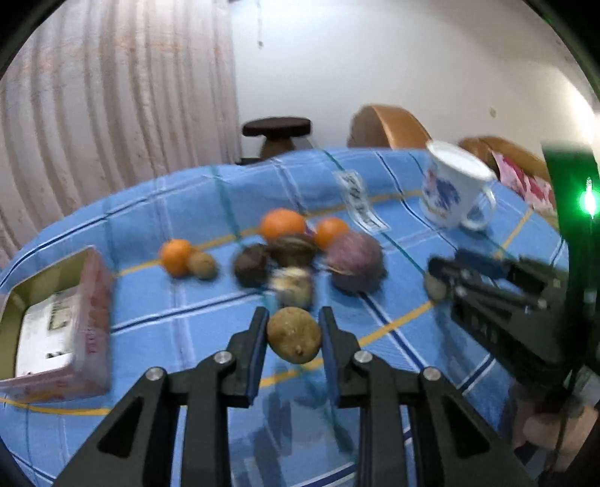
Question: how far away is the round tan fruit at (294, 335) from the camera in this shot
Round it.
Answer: 0.10 meters

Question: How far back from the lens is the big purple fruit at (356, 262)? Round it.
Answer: 0.16 meters

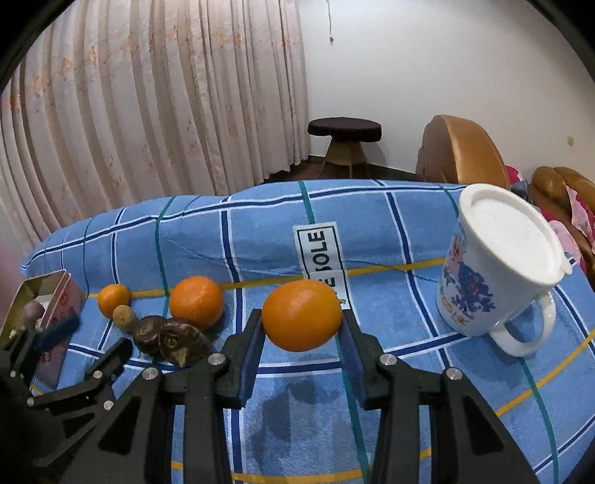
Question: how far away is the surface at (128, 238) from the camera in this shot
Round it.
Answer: 0.20 meters

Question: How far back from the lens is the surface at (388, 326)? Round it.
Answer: 0.17 meters

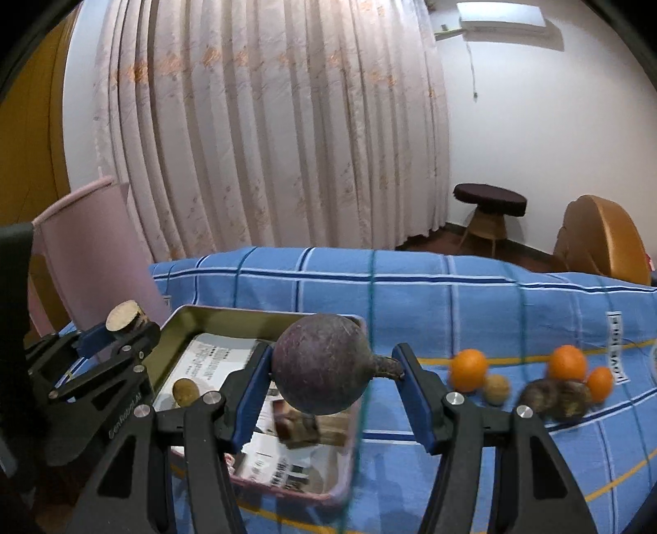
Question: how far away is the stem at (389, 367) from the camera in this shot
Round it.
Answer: 0.10 meters

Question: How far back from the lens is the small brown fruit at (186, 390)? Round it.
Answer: 0.17 meters

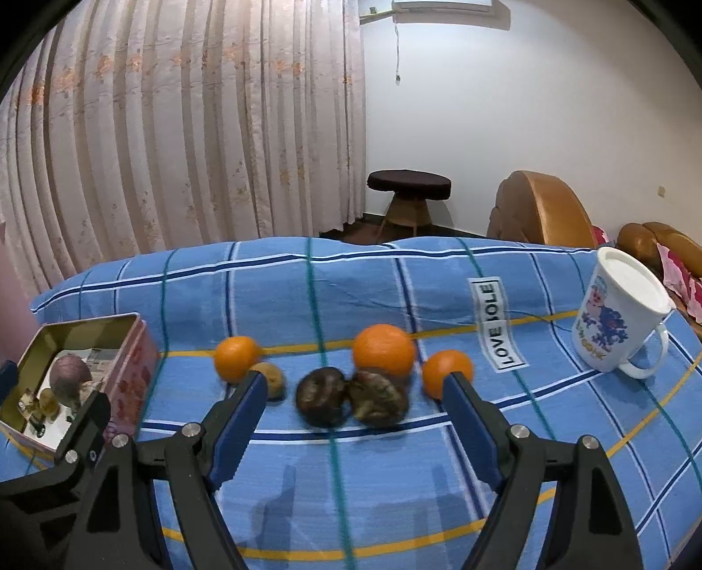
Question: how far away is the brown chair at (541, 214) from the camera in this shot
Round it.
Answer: 0.87 meters

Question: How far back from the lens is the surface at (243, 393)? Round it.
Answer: 0.09 meters

